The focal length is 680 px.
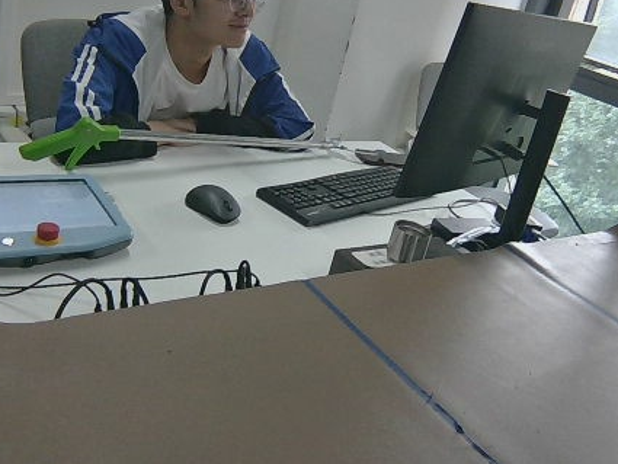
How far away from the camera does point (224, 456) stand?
21.58 inches

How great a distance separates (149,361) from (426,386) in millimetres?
279

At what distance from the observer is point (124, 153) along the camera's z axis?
4.149 ft

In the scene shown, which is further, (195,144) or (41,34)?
(41,34)

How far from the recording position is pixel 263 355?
2.221 feet

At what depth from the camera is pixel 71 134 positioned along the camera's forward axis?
1125 millimetres

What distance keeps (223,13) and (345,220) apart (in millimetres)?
487

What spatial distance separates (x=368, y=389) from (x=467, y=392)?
111 mm

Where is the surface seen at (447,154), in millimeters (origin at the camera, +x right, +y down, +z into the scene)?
(225, -126, 1100)

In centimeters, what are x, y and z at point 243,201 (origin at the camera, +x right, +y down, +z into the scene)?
(-12.0, -5.6, 124.0)

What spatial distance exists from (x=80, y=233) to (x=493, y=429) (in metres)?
0.60

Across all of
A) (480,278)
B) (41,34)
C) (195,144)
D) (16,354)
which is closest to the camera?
(16,354)

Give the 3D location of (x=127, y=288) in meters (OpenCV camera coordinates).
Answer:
(-0.209, 0.065, 0.782)

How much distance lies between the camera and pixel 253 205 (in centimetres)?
123.7

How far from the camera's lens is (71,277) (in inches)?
34.99

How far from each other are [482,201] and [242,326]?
0.98 m

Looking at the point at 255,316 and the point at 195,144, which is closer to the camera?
the point at 255,316

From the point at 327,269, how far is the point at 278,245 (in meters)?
0.10

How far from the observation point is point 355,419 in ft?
2.06

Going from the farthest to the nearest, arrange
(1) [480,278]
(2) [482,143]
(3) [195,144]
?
(3) [195,144]
(2) [482,143]
(1) [480,278]

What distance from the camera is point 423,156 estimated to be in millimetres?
1051

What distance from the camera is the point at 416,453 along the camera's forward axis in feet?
1.98

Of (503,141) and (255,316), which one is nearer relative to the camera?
(255,316)
